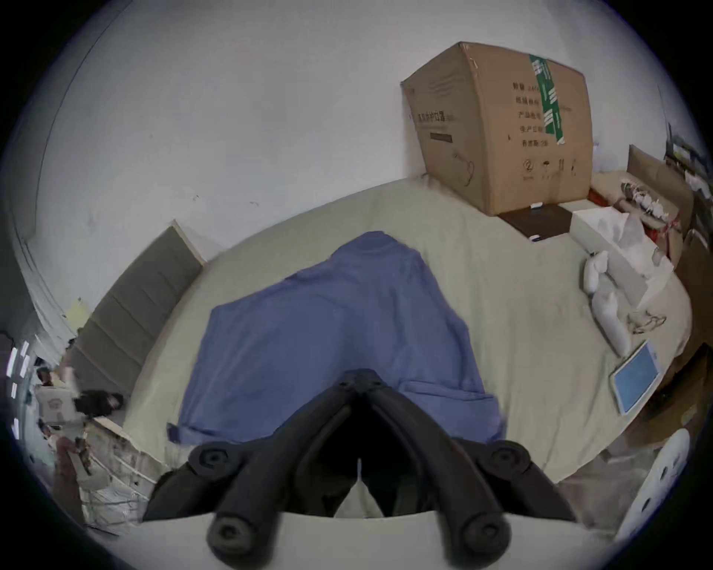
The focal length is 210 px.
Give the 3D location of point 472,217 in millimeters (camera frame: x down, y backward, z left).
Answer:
(-197, -536, -340)

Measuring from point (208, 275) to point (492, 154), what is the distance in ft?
4.376

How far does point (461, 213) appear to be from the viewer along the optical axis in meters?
0.569

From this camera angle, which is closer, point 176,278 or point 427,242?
point 427,242

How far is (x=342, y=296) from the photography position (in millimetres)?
473

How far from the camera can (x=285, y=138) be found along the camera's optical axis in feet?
2.700

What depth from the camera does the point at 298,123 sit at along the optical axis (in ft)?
2.567

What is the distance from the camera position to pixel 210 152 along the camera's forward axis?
79.4cm

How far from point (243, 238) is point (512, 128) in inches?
53.69

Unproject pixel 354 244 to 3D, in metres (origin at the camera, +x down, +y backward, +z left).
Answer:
(-0.123, -0.626, 0.006)

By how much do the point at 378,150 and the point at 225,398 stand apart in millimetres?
1132

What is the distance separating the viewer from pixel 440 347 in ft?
1.008

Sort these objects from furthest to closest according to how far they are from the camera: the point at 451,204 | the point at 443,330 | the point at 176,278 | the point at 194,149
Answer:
the point at 176,278, the point at 194,149, the point at 451,204, the point at 443,330

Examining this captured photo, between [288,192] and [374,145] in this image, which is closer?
[374,145]

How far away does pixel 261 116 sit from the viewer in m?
0.729

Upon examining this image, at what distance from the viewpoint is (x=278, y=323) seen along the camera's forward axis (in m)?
0.482

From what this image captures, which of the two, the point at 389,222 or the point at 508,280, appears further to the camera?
the point at 389,222

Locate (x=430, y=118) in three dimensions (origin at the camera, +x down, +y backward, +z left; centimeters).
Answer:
(-64.9, -62.2, -28.9)

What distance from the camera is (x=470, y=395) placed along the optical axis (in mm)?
236

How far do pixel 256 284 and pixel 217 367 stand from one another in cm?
31.1

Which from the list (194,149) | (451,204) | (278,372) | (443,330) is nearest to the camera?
(443,330)

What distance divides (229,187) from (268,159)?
27.6 centimetres

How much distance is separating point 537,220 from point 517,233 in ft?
0.351
